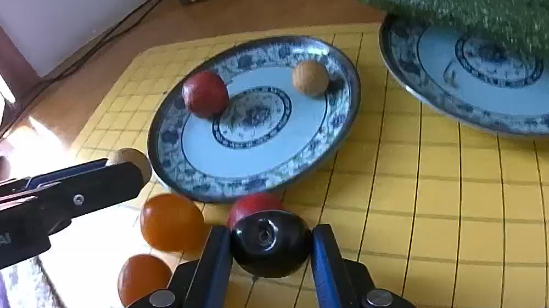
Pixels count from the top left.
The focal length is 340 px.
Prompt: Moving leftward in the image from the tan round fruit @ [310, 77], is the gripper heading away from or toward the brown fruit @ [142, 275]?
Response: toward

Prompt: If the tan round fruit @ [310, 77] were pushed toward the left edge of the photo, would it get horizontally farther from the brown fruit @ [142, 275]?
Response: no

